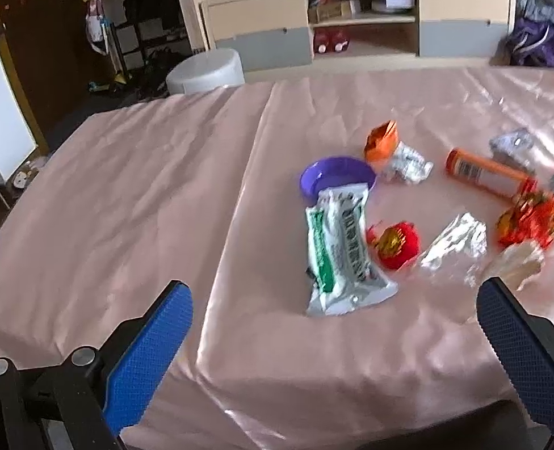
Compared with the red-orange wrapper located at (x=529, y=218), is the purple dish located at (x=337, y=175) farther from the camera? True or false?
true

